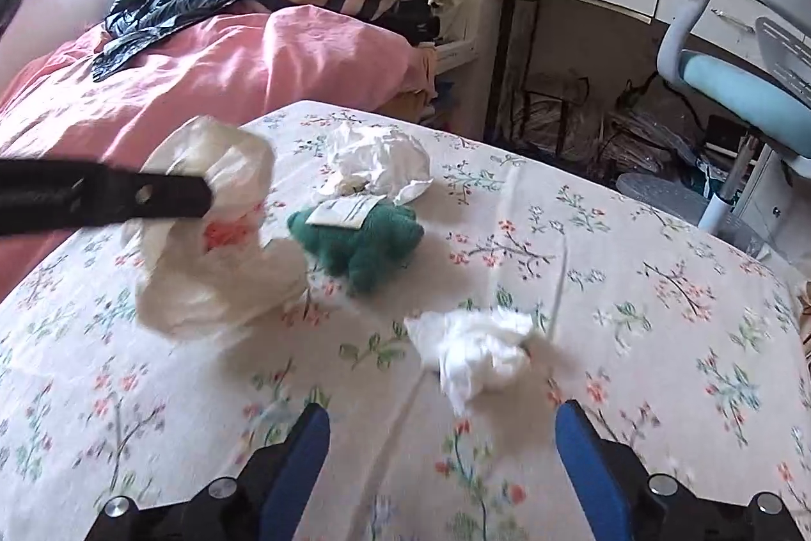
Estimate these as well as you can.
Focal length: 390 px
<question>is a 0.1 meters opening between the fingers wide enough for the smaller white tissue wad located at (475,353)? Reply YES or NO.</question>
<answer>YES</answer>
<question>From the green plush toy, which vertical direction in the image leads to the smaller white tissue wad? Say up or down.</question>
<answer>down</answer>
